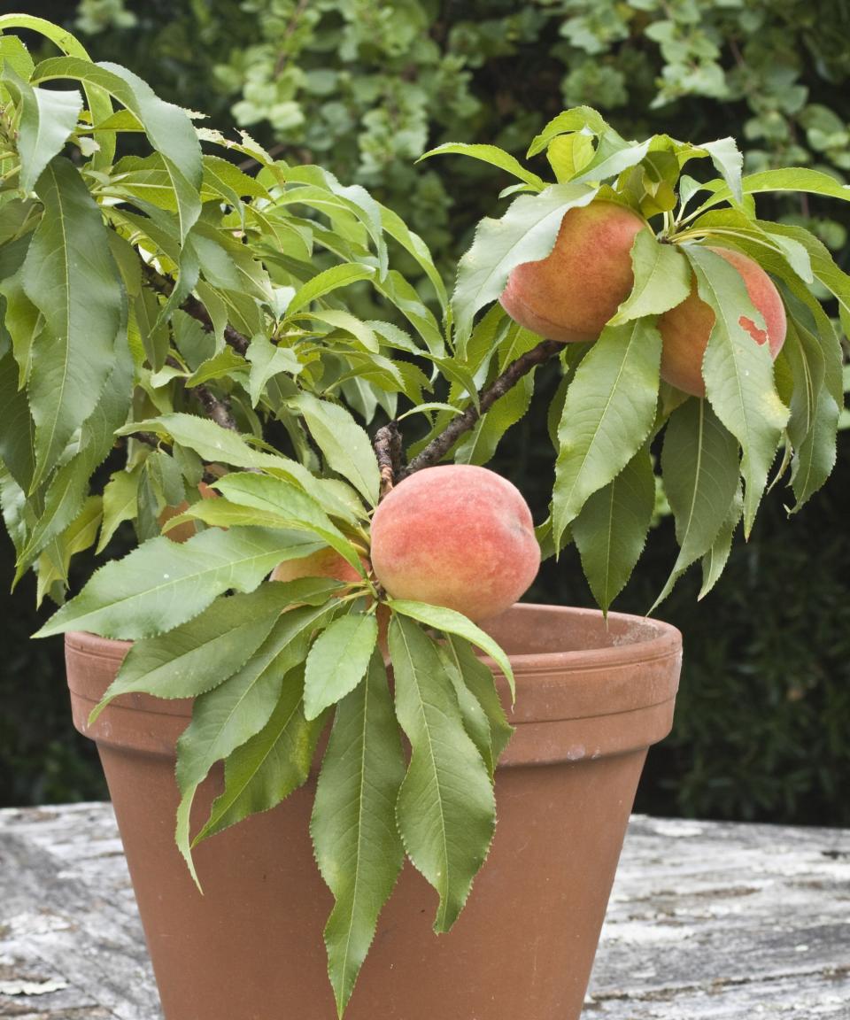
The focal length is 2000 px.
the green leaf located at (68,309) size along longest axis	0.134 m
the peach located at (456,539) physical width	0.074 m
width (the green leaf located at (68,309))	0.039 m
estimated depth of the peach located at (456,539)	0.862 m
